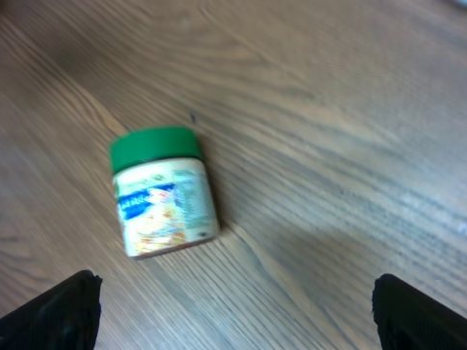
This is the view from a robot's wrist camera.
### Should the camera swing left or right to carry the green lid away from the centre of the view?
right

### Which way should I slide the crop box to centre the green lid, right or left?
left

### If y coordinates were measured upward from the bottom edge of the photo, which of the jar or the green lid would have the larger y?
the green lid

